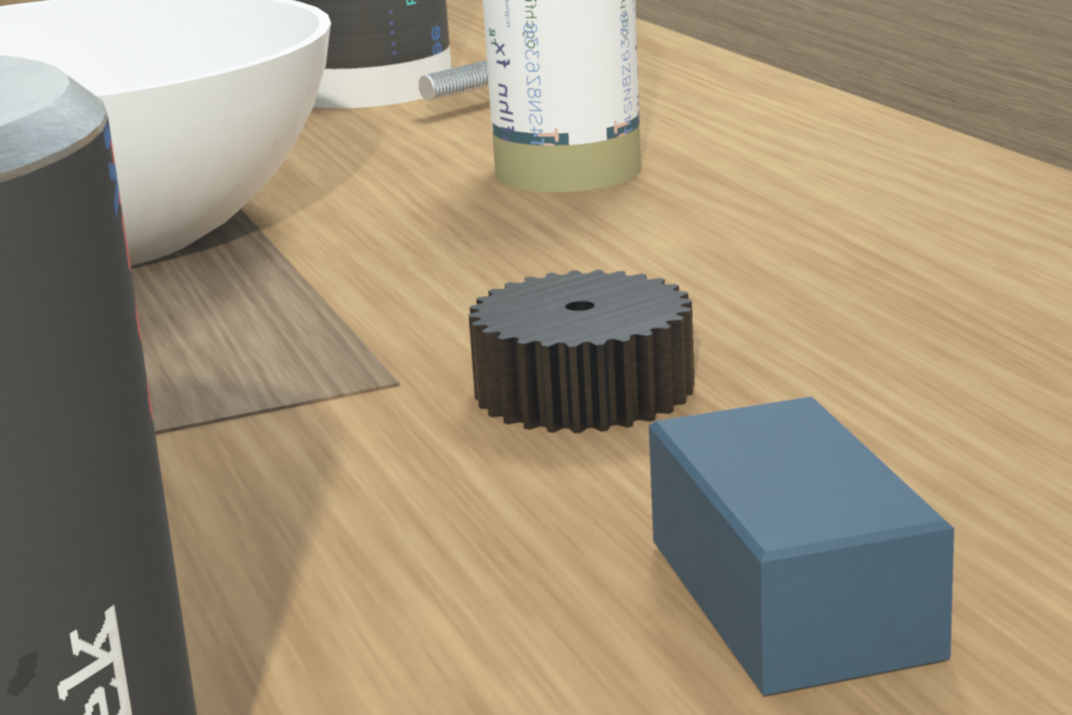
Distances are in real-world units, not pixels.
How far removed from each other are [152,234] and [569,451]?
16.7cm

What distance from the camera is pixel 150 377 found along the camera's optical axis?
17.01 inches

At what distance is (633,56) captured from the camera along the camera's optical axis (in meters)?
0.562

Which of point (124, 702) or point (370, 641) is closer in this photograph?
point (124, 702)

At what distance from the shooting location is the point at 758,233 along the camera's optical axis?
1.679ft

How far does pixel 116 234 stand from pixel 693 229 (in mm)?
308

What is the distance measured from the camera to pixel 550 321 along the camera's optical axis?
0.396 meters

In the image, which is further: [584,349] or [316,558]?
[584,349]

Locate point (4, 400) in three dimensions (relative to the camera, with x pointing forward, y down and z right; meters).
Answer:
(0.209, 0.005, -0.061)

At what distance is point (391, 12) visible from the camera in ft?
2.214

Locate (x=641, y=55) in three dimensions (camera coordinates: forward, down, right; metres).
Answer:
(0.742, -0.124, 0.043)

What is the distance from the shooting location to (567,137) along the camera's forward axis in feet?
1.822

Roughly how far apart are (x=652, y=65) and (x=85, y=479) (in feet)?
1.734

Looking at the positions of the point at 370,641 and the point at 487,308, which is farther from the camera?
the point at 487,308

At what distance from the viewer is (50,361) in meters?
0.213

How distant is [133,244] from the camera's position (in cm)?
49.4

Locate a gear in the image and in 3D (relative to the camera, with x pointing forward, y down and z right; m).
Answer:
(582, 350), at (0.384, -0.002, 0.010)

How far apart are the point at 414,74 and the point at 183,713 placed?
465mm
